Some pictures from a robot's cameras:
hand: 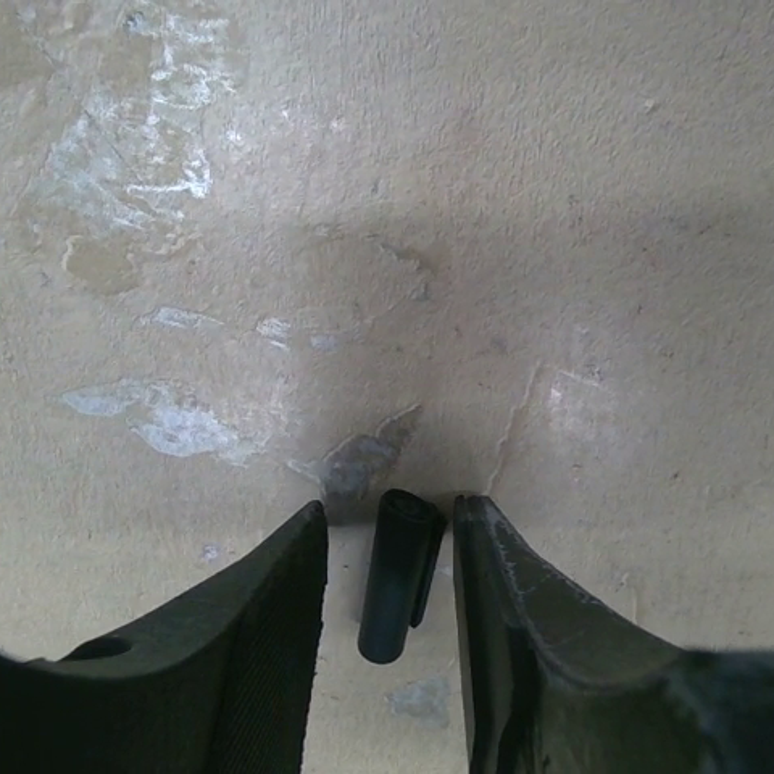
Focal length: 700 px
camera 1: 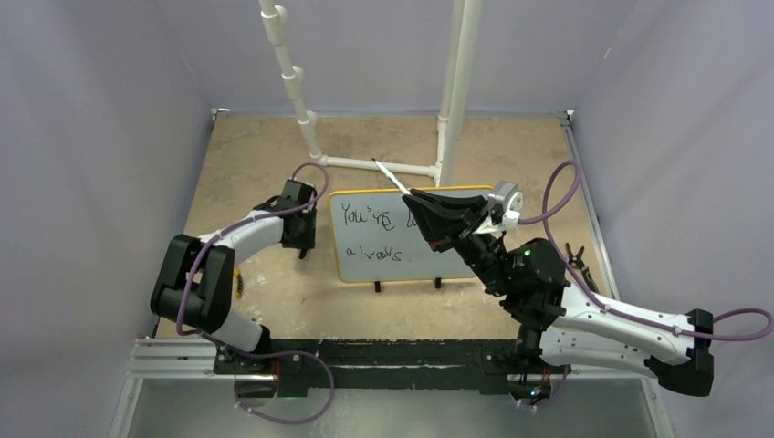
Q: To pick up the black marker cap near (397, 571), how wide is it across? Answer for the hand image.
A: 1.4 cm.
